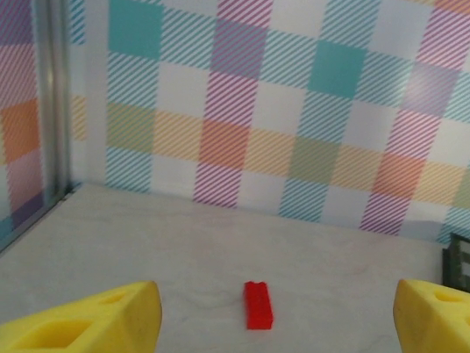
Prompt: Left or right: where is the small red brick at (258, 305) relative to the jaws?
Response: left

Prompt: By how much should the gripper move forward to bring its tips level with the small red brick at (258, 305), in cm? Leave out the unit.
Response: 25.0

